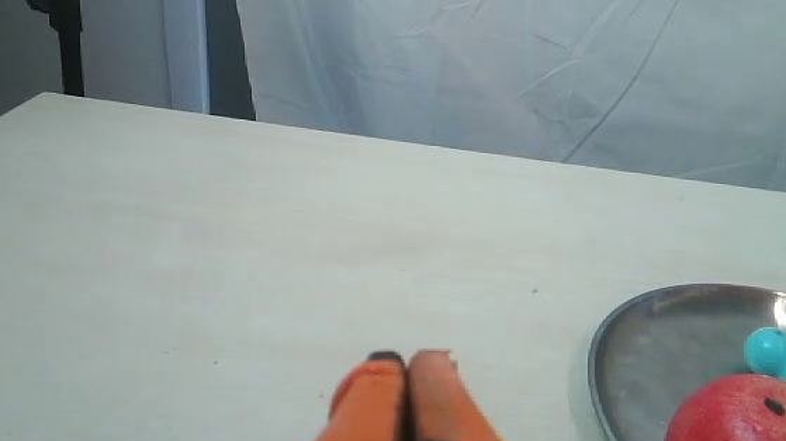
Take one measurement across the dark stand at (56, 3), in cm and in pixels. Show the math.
Physical size ≈ 5.5 cm
Edges: (29, 6), (80, 2)
Apparent size = √((80 − 29)² + (6 − 2)²) = 51 px
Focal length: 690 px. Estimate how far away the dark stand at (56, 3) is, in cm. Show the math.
Distance = focal length × physical size ÷ apparent size = 690 × 5.5 ÷ 51 = 74.4 cm
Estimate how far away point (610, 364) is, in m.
0.41
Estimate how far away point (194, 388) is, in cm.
37.0
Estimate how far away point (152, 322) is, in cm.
41.2
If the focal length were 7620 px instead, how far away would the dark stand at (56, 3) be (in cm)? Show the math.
Distance = focal length × physical size ÷ apparent size = 7620 × 5.5 ÷ 51 = 821.8 cm
